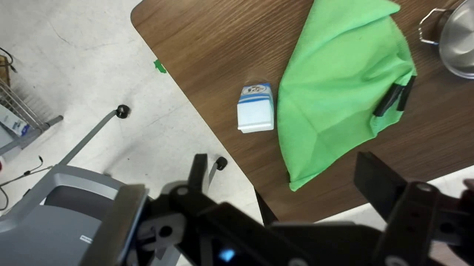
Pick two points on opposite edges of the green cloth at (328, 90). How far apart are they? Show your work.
Real span ≈ 16.2 cm
Edge pixels: (284, 72), (399, 119)
Span in pixels = sqrt((399 - 284)^2 + (119 - 72)^2) = 124 px
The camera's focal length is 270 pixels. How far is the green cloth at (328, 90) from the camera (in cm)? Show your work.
Distance = focal length * real span / span in pixels = 270 * 16.2 / 124 = 35.3 cm
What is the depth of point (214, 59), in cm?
37.6
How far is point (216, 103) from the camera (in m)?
0.40
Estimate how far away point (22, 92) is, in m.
1.24
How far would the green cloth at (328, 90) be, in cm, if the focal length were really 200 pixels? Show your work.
Distance = focal length * real span / span in pixels = 200 * 16.2 / 124 = 26.1 cm
